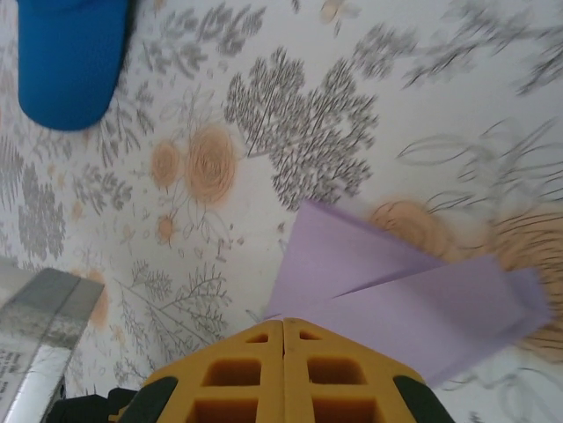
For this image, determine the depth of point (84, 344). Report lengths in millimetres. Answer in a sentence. Measured from the camera, point (84, 344) is 295 mm away.
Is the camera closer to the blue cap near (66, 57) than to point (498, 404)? no
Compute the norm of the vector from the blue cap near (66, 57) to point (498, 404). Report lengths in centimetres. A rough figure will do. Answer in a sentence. distance from the blue cap near (66, 57) to point (498, 404) is roughly 30 cm
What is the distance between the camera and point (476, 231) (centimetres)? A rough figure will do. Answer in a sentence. Relative to the camera, point (476, 231) sits at a depth of 10 cm.
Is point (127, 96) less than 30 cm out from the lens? yes
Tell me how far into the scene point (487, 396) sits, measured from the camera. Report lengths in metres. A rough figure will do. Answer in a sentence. The camera sees point (487, 396) at a depth of 0.10 m.
